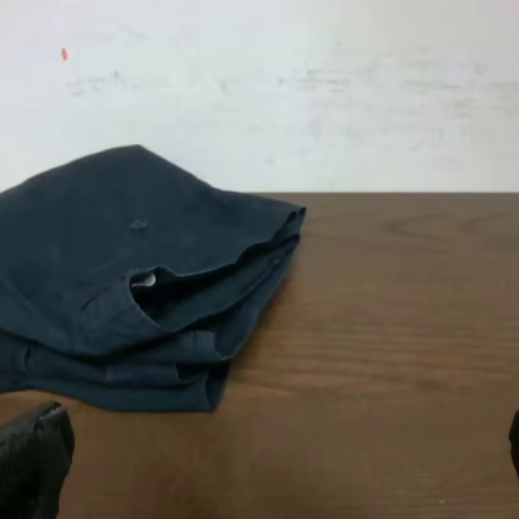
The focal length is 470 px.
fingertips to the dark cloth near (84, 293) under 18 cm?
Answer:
no
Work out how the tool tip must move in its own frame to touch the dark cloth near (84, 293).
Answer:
12.9 cm left, then 7.2 cm down, then 17.7 cm forward
